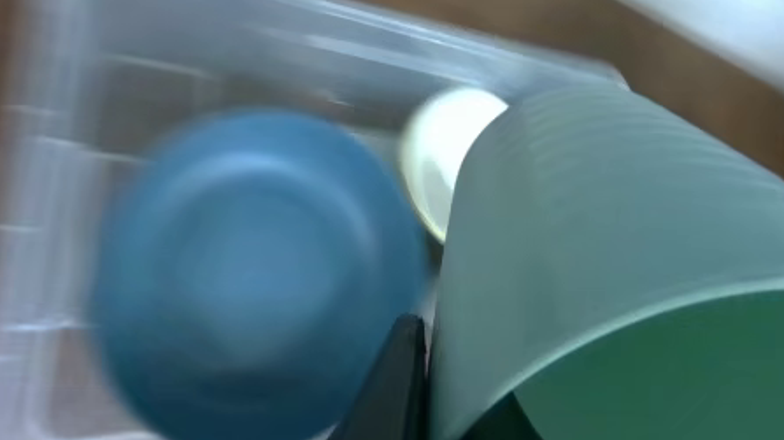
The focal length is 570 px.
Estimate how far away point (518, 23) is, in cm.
57.8
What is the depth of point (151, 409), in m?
0.300
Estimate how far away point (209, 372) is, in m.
0.346
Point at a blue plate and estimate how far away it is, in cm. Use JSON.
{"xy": [260, 270], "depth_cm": 38.2}
